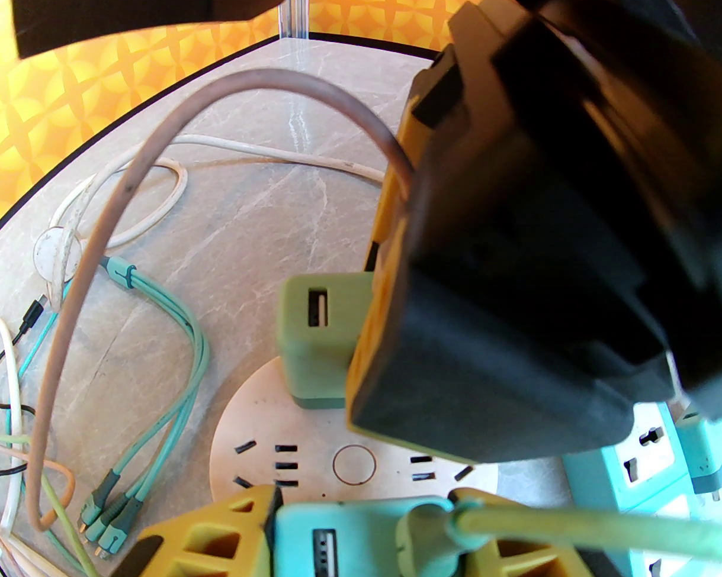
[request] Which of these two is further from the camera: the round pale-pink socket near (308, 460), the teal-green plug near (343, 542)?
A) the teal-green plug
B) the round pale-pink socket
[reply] B
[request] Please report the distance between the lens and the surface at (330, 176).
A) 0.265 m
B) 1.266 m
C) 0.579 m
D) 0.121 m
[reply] A
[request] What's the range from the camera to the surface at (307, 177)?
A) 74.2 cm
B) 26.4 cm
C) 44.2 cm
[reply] B
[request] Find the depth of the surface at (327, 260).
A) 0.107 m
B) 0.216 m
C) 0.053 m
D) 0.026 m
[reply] B
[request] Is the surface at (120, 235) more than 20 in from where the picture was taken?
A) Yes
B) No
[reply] B
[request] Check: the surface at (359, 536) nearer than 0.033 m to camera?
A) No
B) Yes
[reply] A
